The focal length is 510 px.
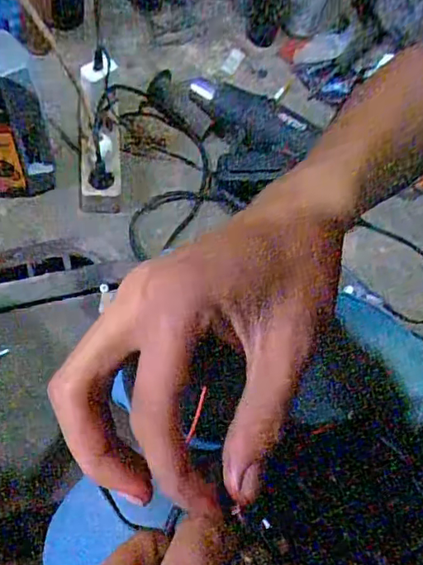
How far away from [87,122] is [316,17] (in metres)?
0.43

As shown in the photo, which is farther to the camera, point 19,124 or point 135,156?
point 135,156

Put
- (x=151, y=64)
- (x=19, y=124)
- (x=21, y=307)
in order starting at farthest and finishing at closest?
1. (x=151, y=64)
2. (x=19, y=124)
3. (x=21, y=307)

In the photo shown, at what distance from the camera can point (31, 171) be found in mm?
749

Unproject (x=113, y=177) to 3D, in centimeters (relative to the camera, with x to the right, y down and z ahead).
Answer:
(-14.4, -13.9, 77.5)

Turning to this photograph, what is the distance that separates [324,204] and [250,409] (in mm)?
688

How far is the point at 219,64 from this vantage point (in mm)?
938

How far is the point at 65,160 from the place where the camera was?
2.549 feet

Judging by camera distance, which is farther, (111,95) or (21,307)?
(111,95)

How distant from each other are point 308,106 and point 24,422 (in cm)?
75.1

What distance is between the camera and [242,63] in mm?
946

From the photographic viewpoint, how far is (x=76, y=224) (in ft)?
2.49

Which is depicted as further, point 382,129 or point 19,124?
point 382,129

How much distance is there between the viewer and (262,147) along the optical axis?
81.6cm

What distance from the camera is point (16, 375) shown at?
37.3 cm

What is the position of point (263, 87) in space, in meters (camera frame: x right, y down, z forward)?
(0.077, -0.296, 0.930)

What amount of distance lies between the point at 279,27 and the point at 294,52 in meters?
0.04

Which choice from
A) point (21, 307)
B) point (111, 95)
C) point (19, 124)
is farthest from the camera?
point (111, 95)

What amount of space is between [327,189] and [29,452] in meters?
0.63

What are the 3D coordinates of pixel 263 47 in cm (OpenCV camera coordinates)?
(7.9, -36.2, 95.6)

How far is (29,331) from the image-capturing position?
391mm

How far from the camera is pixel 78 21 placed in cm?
92.5

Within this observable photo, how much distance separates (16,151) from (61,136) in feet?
0.23
